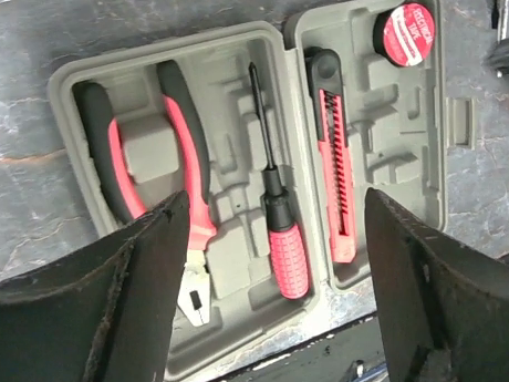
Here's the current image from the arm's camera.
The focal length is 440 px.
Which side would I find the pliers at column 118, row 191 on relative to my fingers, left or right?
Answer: Left.
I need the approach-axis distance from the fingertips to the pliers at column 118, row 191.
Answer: About 4.2 cm.
